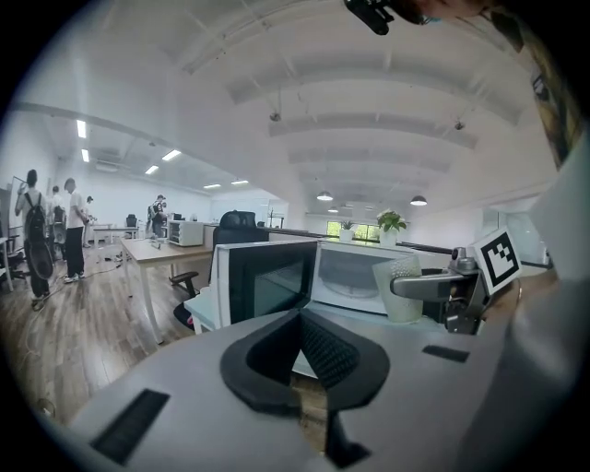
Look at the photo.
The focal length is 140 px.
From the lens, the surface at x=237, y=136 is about 243.7 cm away.
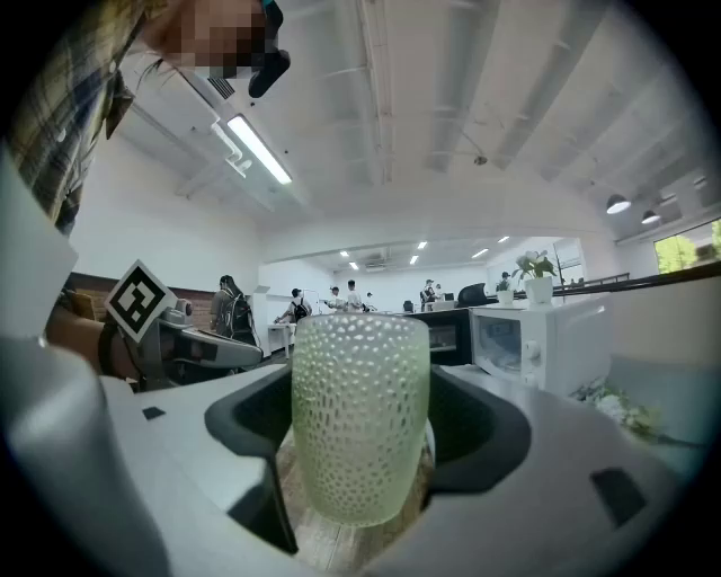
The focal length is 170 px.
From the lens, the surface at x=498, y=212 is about 268.4 cm away.
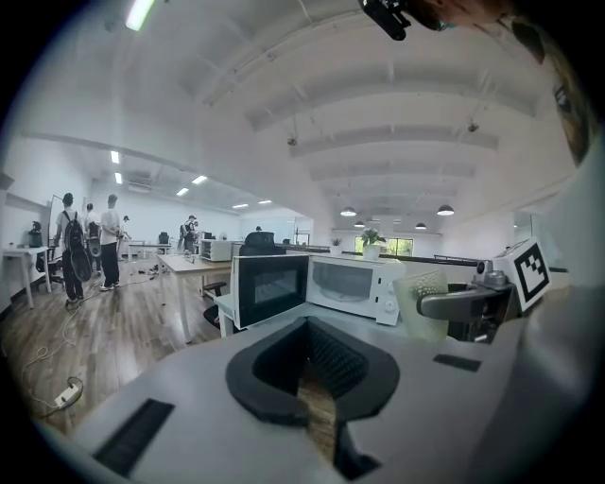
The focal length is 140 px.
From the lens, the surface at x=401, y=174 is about 359.5 cm away.
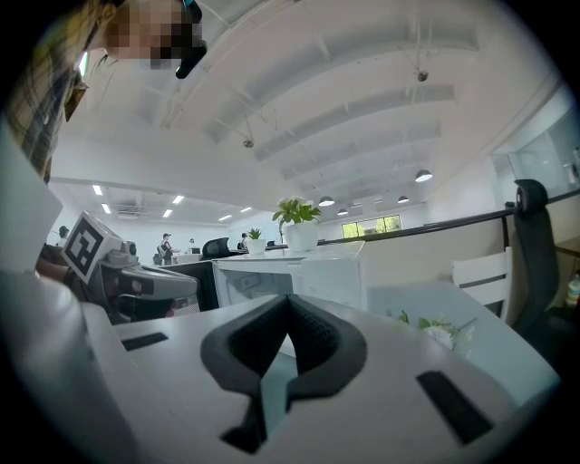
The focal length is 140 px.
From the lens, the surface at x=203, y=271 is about 37.2 cm away.
